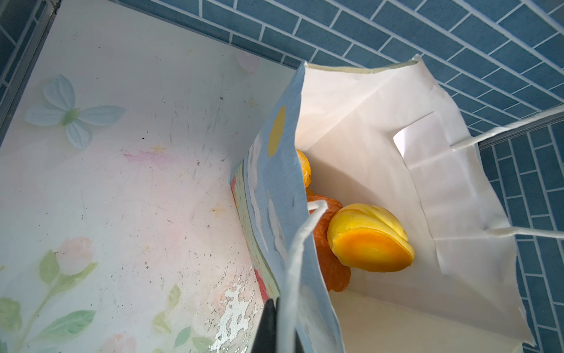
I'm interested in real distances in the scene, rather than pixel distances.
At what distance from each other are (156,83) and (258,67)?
8.19 inches

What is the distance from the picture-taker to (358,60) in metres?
0.460

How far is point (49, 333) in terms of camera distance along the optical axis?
247 mm

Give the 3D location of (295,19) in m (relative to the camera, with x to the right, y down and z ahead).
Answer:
(0.041, -0.322, 0.396)

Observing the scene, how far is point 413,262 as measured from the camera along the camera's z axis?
0.186 metres

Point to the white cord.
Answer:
(297, 253)

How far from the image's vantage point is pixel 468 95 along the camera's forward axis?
53.1cm

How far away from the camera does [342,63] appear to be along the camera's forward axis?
0.471 meters

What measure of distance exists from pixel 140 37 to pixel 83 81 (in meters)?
0.125

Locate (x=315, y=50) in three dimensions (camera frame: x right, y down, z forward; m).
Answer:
(0.092, -0.301, 0.448)

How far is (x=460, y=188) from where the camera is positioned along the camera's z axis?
148 millimetres

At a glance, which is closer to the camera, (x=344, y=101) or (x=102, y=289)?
(x=344, y=101)

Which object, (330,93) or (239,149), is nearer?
(330,93)

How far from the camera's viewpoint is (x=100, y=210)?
0.959 feet

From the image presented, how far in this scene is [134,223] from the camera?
30.2 centimetres

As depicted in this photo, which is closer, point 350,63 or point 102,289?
point 102,289

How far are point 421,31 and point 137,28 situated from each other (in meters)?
0.552

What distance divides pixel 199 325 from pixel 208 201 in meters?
0.177
